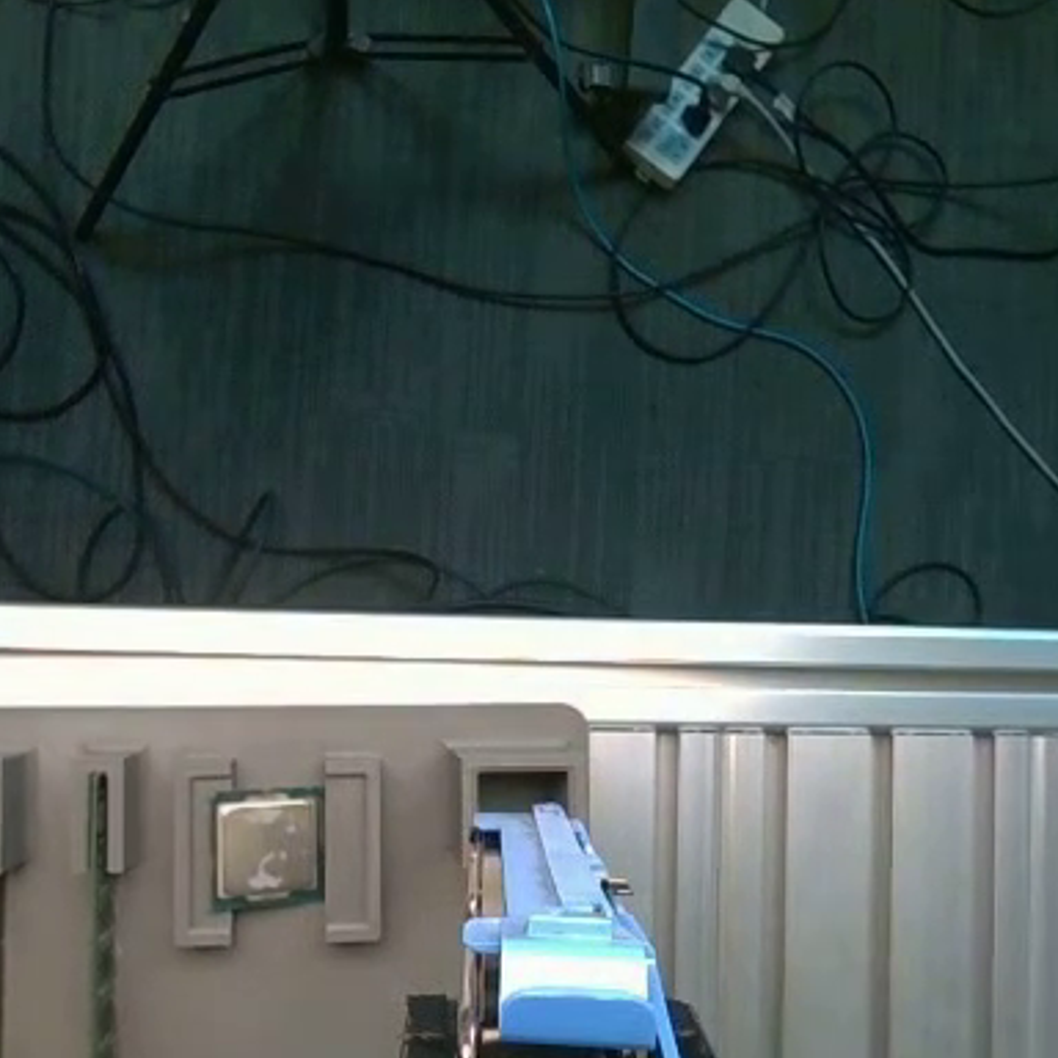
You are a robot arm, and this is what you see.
For a two-finger grasp, how wide is the processor chip? Answer: 3.4 centimeters.
How far would I have to move to get from the slotted grey holder at x=119, y=814 to the disk at x=563, y=971 in a straight line? Answer: 23.6 centimeters.
